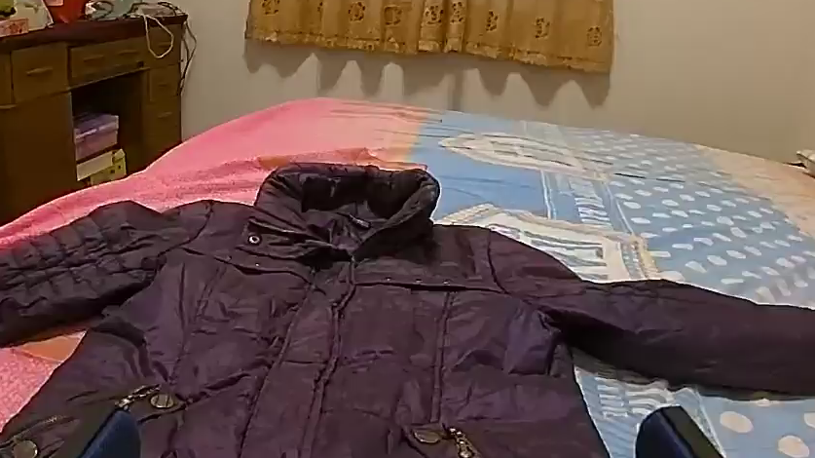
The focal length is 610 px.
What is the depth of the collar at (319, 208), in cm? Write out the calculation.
True size ≈ 19.2 cm
Edges: (254, 205), (430, 214)
Size in pixels = √((430 − 254)² + (214 − 205)²) = 176 px
Distance = focal length × true size / size in pixels = 610 × 19.2 / 176 = 66.5 cm
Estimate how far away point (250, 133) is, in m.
1.036
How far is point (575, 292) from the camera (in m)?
0.535
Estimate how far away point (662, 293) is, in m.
0.513
